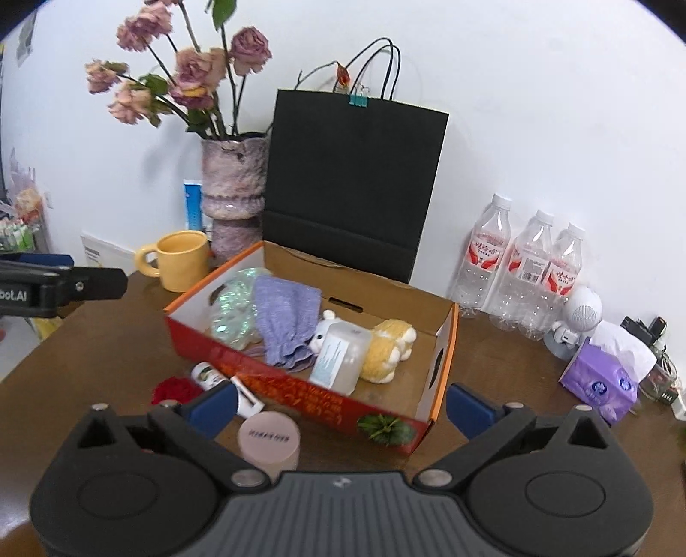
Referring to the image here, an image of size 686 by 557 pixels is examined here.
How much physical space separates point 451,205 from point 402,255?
15.3 cm

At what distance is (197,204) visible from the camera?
57.7cm

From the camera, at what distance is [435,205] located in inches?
20.59

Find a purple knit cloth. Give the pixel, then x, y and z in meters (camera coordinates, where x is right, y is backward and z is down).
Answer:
(285, 319), at (-0.074, -0.404, 0.014)

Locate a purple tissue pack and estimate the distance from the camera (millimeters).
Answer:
(609, 381), 358 millimeters

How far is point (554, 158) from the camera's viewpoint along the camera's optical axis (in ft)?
1.308

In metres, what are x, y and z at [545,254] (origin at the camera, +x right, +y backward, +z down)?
(0.334, -0.448, -0.090)

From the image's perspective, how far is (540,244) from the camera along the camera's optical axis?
0.448m

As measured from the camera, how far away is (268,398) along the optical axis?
36.3cm

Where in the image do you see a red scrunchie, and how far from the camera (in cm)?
(174, 390), 31.1 cm

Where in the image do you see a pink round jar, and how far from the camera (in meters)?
(269,441), 0.264 meters

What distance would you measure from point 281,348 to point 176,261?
0.810 feet

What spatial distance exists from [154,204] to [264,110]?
0.447 metres

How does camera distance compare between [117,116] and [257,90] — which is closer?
[117,116]

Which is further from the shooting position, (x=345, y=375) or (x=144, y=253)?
(x=144, y=253)

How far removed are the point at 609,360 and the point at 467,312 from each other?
284mm

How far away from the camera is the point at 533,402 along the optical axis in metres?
0.402

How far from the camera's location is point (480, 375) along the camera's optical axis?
441mm

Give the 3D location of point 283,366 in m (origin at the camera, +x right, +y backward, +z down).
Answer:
(-0.073, -0.380, 0.070)

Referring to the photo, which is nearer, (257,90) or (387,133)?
(387,133)

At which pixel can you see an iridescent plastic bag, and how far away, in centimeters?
(234,309), 41.1 centimeters

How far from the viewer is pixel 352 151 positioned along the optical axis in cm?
40.6

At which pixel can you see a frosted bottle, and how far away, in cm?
[341,358], 31.5 cm
